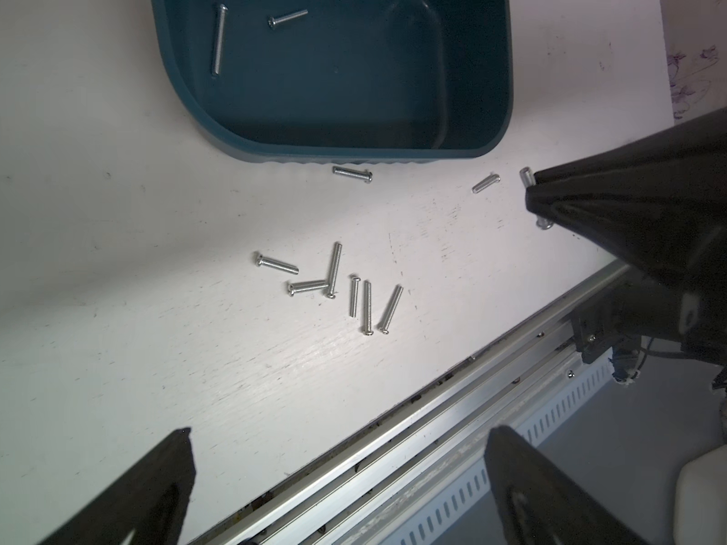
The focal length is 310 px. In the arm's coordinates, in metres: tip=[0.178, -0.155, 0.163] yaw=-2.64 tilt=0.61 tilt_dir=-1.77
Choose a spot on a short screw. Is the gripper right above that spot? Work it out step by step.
Short screw: at (354, 286)
Where the gripper would land: (263, 335)
Offset right in the image ≈ 0.076 m
Offset up in the image ≈ 0.033 m
Image right, in the arm's axes = (cos(yaw), sin(yaw)) = (cos(-2.64), sin(-2.64)) = (-0.877, -0.481)
Image up, in the arm's axes = (-sin(yaw), cos(yaw)) = (0.481, -0.877)
Move = offset right * image right + offset up * image up = 0.076 * (-0.877, -0.481) + 0.033 * (0.481, -0.877) = (-0.051, -0.065) m
Target = tip + move = (0.178, -0.155) + (-0.051, -0.065) = (0.127, -0.220) m
Length of the move = sqrt((-0.051)^2 + (-0.065)^2) = 0.083 m
Lined up (within 0.02 m)? 0.083 >= 0.02, so no
